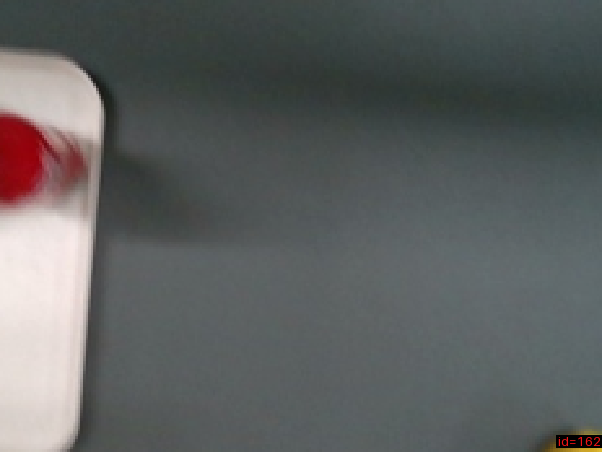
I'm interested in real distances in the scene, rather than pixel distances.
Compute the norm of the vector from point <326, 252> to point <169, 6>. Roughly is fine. 0.19 m
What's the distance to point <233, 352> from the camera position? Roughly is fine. 0.50 m
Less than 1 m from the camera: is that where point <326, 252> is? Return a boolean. true
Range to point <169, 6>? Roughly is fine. 0.48 m
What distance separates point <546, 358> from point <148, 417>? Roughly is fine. 0.28 m
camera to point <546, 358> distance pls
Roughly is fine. 0.53 m
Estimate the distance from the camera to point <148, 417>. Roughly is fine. 0.49 m
